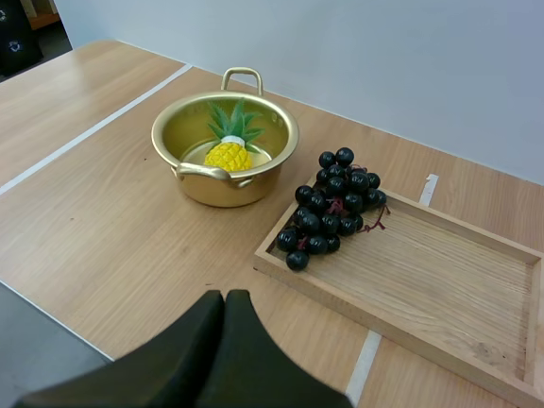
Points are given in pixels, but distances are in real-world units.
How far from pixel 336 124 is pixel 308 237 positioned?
0.26 metres

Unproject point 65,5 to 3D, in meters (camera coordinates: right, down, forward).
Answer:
(-0.410, -0.395, 0.721)

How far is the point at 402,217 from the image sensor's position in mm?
424

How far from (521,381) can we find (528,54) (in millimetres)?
338

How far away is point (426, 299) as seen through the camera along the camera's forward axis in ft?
1.16

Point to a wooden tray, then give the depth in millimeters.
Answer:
(444, 278), 371 millimeters

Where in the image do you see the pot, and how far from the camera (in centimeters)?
(228, 188), 39.1 centimeters

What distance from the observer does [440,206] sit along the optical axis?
0.45m

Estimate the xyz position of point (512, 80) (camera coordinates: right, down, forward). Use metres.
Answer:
(0.281, -0.144, 0.429)

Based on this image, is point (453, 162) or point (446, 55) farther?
point (453, 162)

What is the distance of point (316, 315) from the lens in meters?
0.35

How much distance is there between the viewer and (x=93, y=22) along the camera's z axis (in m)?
0.71

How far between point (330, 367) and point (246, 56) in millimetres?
481

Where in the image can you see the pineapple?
[229, 154]

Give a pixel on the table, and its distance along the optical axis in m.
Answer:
(105,231), 0.401 m

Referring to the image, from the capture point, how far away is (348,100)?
0.55 meters

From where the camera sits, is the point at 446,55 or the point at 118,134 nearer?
the point at 446,55

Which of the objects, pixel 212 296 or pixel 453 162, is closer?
pixel 212 296

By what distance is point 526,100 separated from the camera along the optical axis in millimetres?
435

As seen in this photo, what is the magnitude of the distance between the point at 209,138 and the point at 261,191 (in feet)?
0.42

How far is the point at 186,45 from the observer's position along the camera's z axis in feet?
2.10
